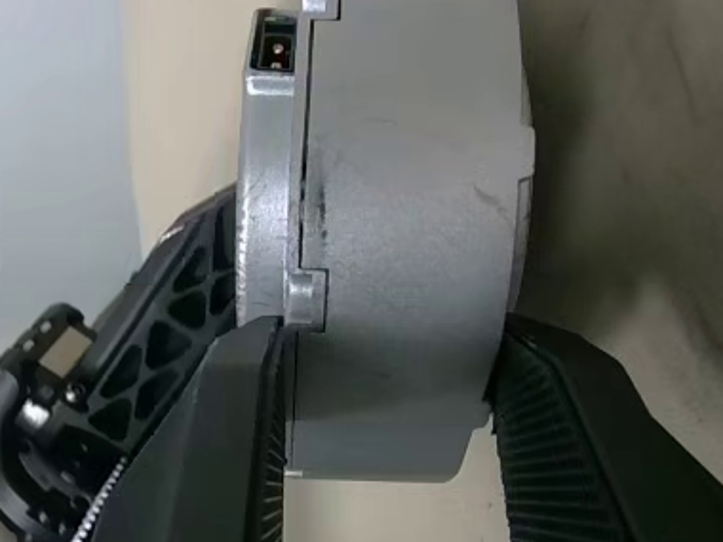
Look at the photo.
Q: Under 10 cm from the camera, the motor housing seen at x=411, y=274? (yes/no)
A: Yes
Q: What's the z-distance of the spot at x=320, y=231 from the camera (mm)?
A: 86 mm
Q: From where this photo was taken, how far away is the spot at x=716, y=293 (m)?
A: 0.100 m
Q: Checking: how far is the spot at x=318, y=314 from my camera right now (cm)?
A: 8.7 cm
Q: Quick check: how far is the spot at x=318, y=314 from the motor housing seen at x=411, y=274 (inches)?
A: 0.5 in
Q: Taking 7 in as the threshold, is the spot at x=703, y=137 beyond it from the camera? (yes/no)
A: No
